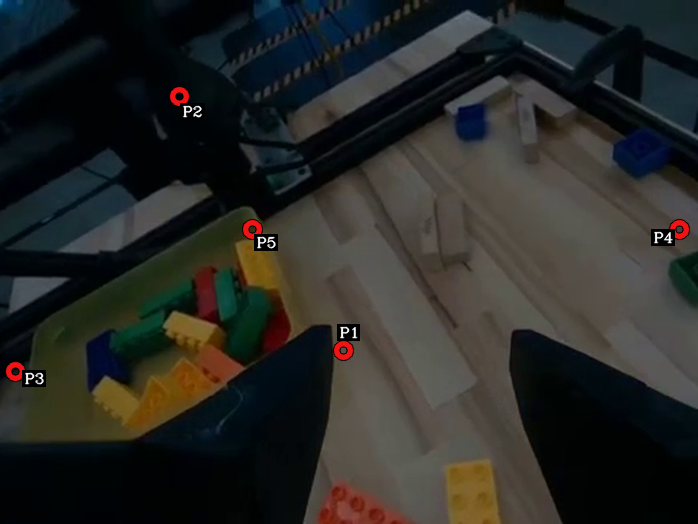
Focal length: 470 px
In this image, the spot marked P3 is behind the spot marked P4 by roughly eight inches.
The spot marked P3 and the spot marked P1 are seventeen inches apart.
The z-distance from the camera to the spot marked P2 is eighteen inches.
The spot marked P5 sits twenty inches from the camera.
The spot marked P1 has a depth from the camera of sixteen inches.
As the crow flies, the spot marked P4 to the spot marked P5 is fifteen inches.
